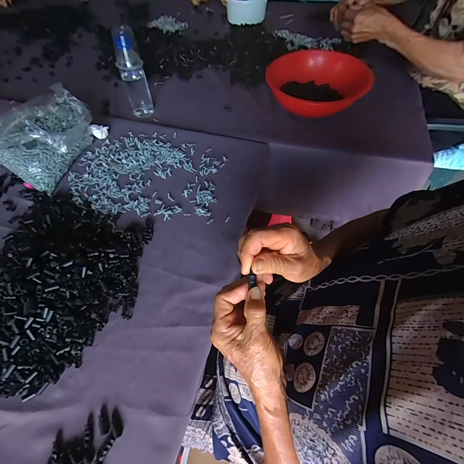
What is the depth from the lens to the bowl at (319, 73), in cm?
60.2
